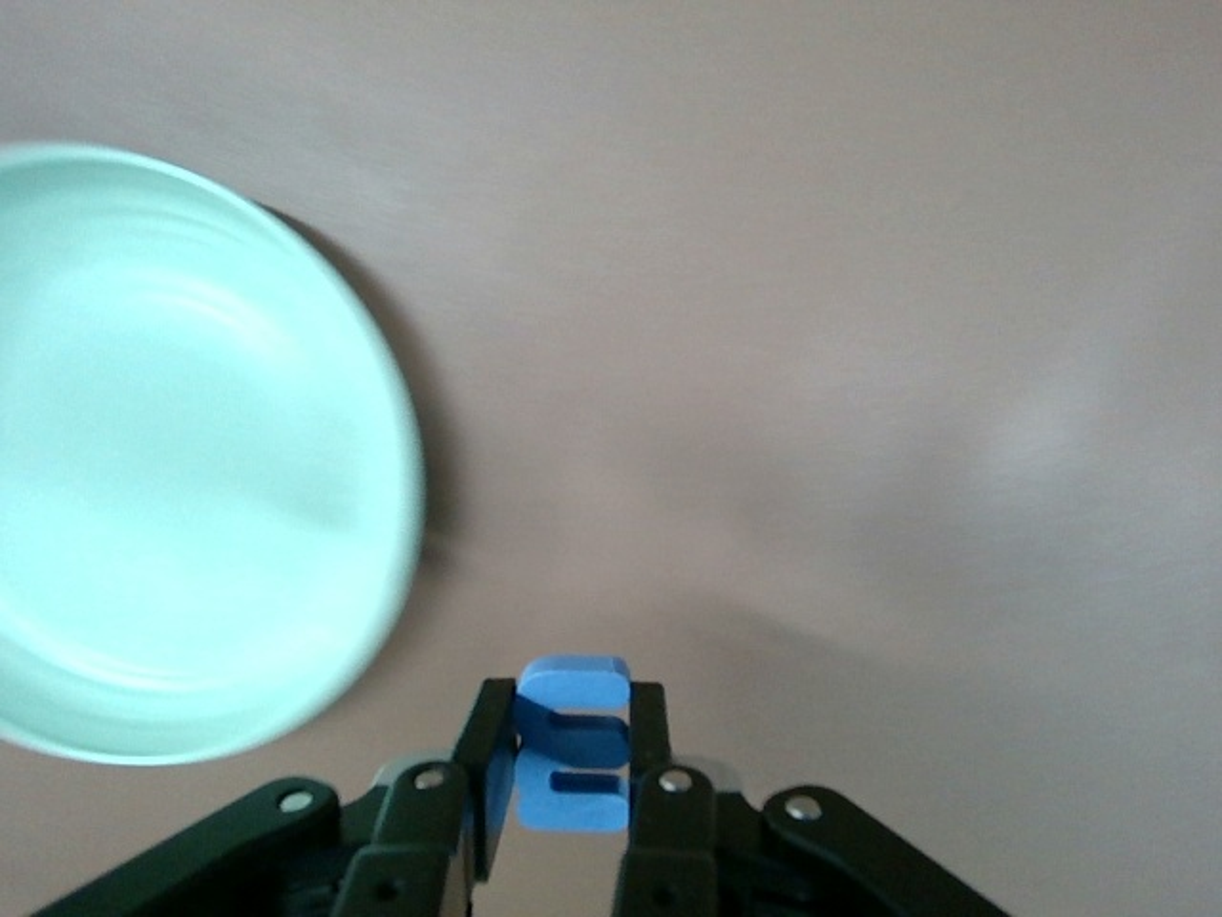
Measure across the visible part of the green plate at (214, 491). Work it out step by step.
Real size ≈ 18.6 cm
Edge pixels: (211, 184), (211, 757)
Apparent size = 757 - 184 = 573 px
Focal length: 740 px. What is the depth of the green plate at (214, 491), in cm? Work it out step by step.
Depth = focal length · real size / apparent size = 740 · 18.6 / 573 = 24.0 cm
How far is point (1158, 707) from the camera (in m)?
0.268
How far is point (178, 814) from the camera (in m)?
0.284
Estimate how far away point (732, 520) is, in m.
0.259
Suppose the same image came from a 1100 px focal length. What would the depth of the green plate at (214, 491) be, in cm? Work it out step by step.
Depth = focal length · real size / apparent size = 1100 · 18.6 / 573 = 35.7 cm
